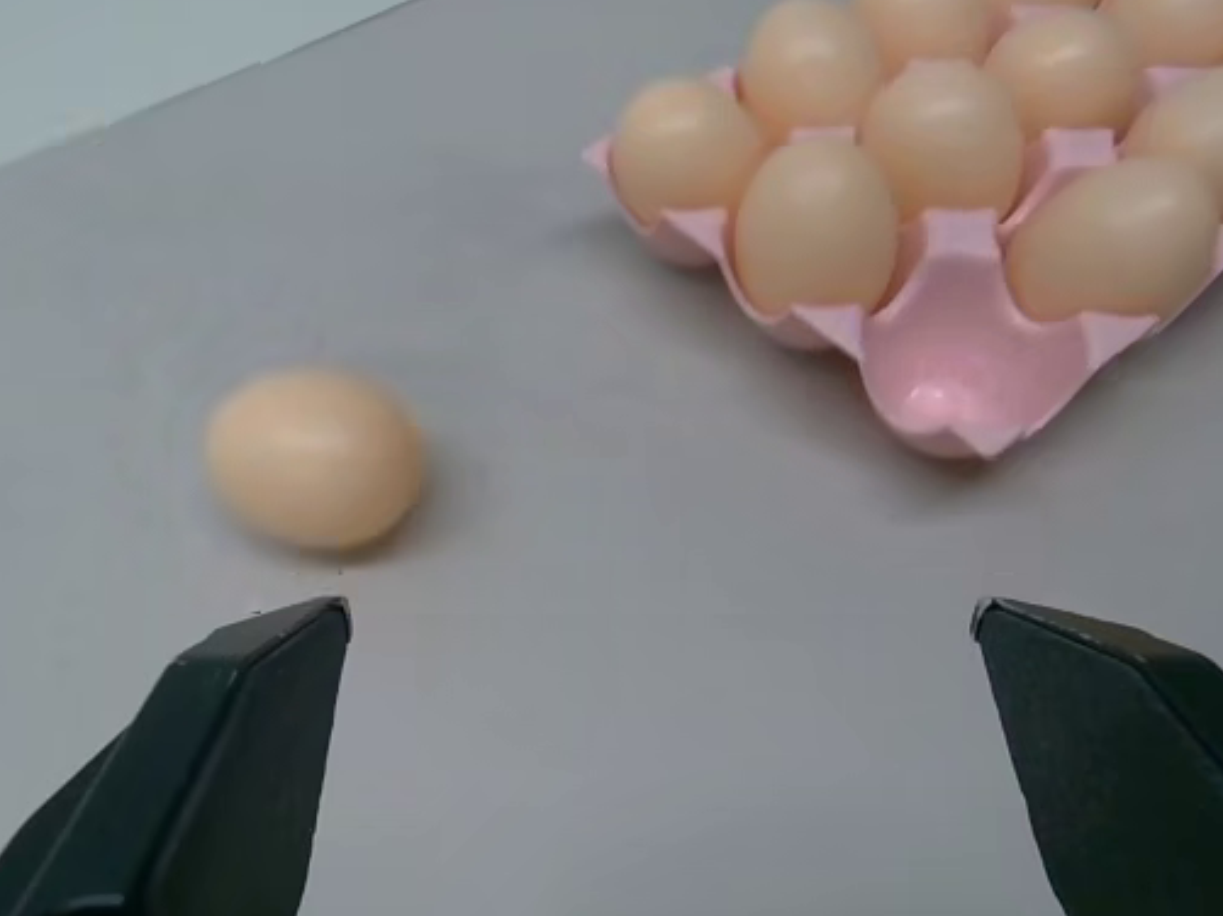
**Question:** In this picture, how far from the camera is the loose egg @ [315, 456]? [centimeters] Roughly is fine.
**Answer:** 19 cm

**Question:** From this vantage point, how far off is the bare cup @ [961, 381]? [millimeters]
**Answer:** 230 mm

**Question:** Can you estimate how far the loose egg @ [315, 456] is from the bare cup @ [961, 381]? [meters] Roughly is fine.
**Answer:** 0.15 m

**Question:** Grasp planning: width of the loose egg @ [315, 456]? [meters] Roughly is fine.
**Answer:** 0.05 m

